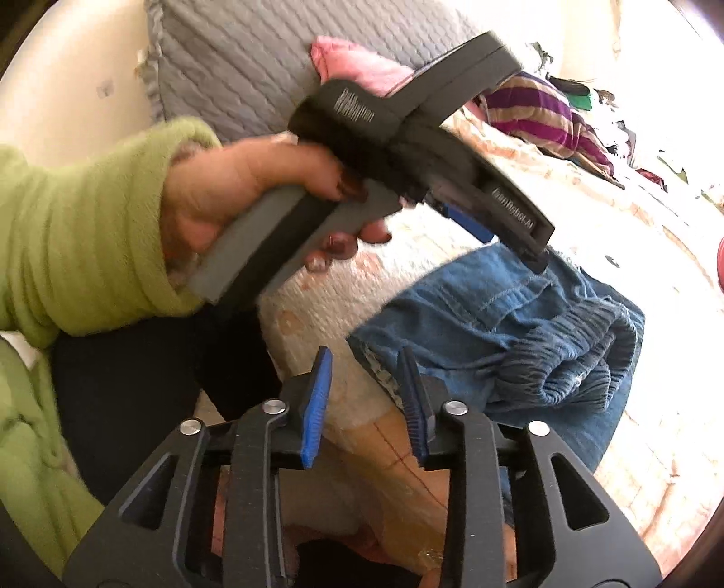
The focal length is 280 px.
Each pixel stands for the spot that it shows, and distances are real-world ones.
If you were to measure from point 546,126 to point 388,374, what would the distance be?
829 millimetres

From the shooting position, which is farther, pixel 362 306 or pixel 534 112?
pixel 534 112

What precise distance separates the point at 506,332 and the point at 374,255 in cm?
14.5

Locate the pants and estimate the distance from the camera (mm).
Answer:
(512,326), 162 mm

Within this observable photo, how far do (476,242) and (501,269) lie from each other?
0.12 metres

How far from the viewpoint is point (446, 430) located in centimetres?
7.2

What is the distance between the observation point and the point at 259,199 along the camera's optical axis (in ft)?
0.40

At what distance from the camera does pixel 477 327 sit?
0.16 meters

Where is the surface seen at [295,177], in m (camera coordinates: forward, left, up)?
(0.108, 0.028, 0.047)

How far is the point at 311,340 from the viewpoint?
0.746 ft

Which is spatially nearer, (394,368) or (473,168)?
(473,168)

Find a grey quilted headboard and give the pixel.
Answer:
(254,59)

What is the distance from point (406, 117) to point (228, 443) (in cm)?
13.2

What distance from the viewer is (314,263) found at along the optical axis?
149 millimetres

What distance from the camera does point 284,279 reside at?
0.479ft

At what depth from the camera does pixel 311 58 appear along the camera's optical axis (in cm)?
52.6

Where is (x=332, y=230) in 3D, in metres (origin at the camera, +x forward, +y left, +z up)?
(0.138, 0.015, 0.029)

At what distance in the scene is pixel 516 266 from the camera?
0.19 metres

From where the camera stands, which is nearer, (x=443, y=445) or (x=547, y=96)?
(x=443, y=445)
